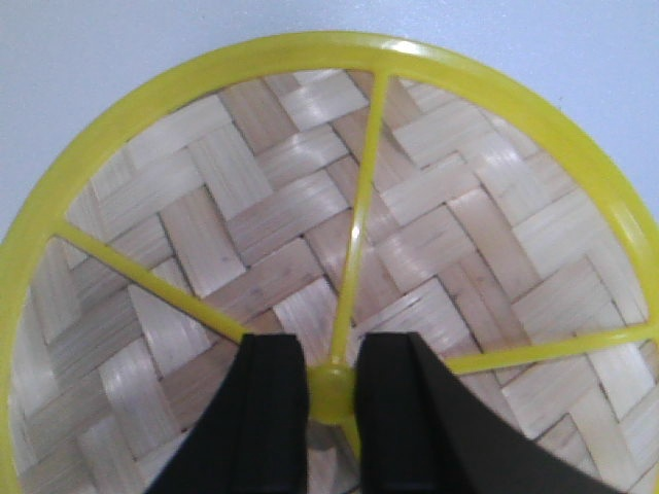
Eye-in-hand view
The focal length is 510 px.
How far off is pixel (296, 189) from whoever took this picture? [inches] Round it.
approximately 6 inches

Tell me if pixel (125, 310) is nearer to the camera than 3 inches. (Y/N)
N

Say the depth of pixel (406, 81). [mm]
approximately 176 millimeters

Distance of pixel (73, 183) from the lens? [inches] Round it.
approximately 6 inches

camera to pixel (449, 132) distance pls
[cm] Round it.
approximately 17 centimeters

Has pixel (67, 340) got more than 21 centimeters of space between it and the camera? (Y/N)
N

